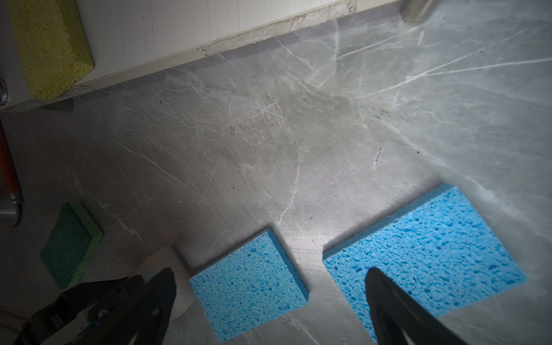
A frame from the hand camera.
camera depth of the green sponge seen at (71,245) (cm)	28.7
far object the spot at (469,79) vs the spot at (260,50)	spot at (260,50)
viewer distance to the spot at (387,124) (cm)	17.3
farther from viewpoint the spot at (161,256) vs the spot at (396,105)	spot at (161,256)
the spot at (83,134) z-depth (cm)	29.7
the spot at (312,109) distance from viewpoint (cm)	19.2
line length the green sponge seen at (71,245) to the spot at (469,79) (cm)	50.4
